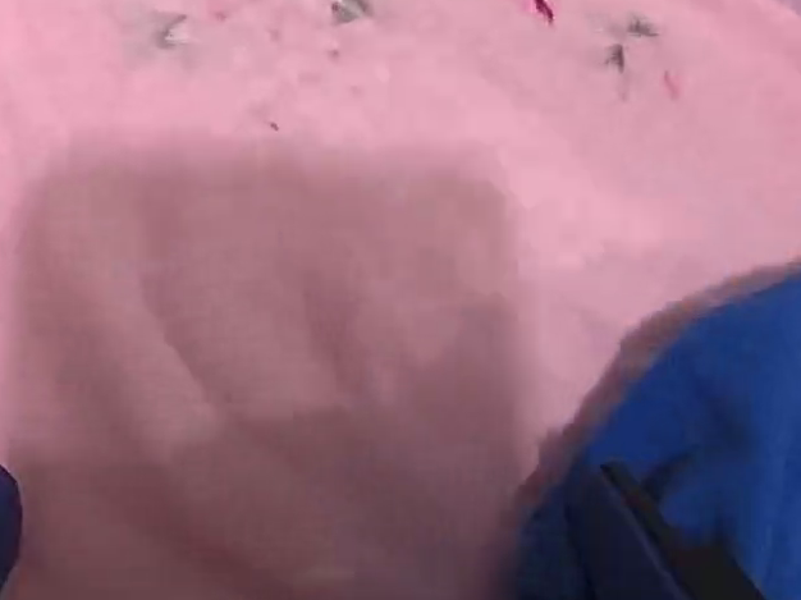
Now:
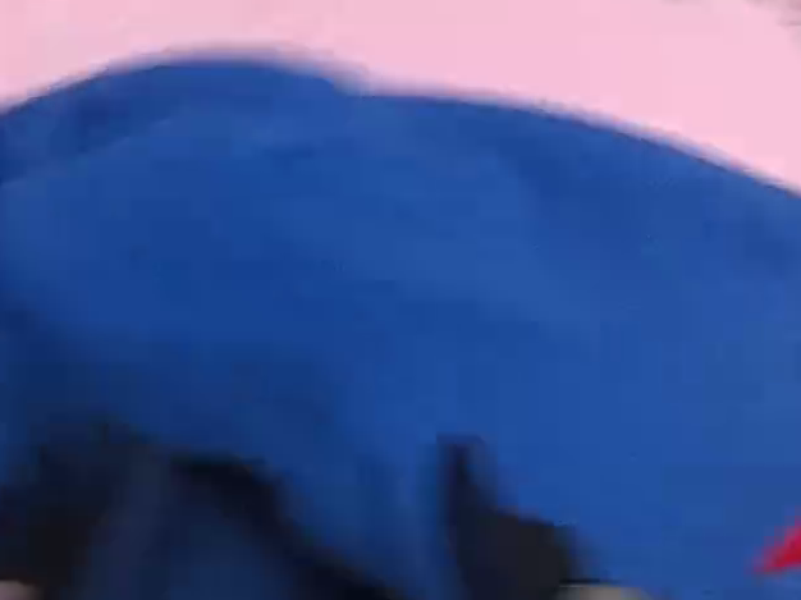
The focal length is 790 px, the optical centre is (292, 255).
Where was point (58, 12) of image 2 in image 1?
out of view
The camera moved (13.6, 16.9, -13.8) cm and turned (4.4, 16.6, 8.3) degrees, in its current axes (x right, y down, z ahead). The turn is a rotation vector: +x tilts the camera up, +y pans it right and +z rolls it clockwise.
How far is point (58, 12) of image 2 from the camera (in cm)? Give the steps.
In image 1: out of view, so can't triangulate
Estimated depth: about 26.7 cm
